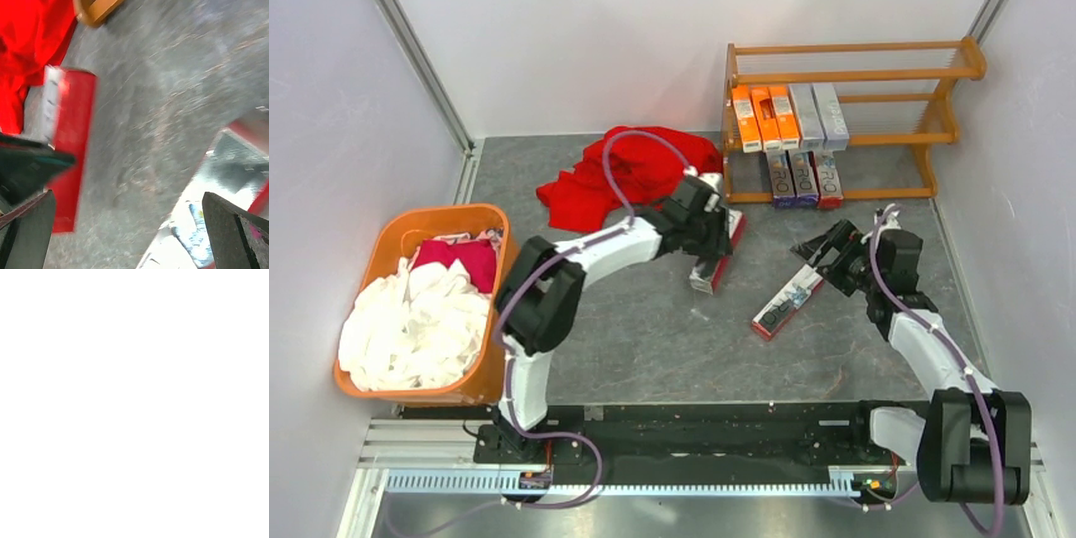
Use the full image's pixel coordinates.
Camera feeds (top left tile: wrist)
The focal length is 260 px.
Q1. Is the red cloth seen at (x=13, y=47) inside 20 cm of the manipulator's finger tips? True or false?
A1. False

